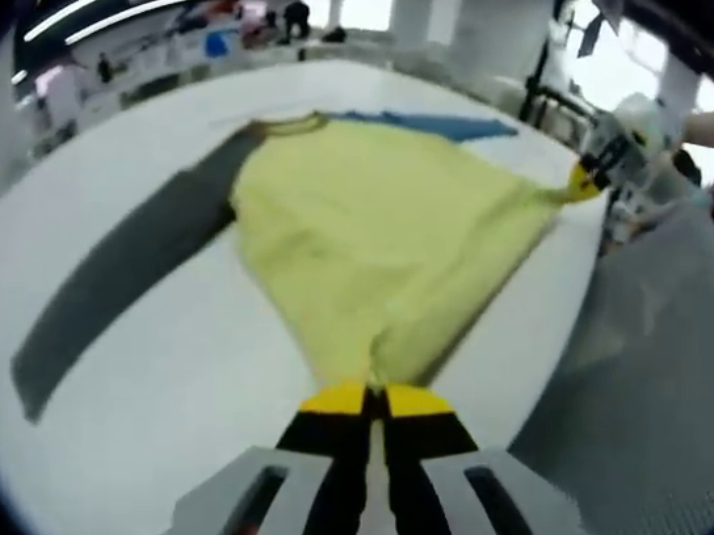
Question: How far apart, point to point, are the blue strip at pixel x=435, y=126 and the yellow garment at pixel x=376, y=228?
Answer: 12.7 inches

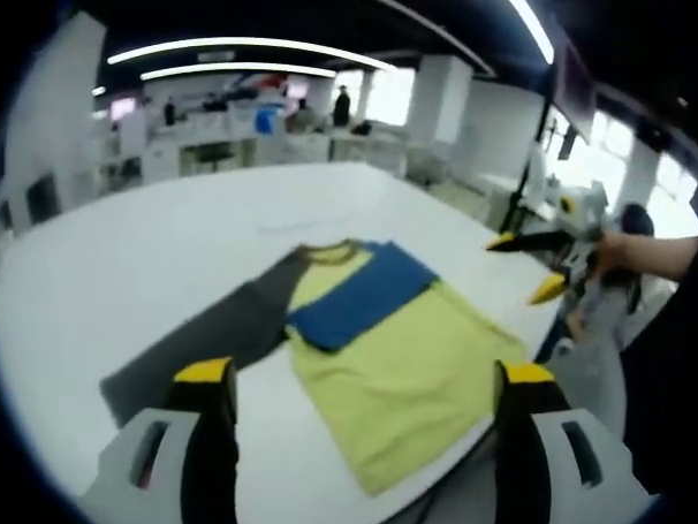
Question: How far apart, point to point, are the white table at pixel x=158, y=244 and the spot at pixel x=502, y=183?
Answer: 101.1 inches

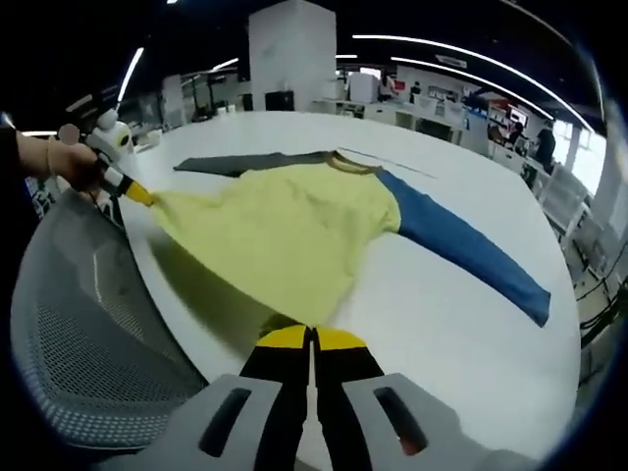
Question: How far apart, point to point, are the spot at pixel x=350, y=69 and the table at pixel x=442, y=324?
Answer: 258.8 inches

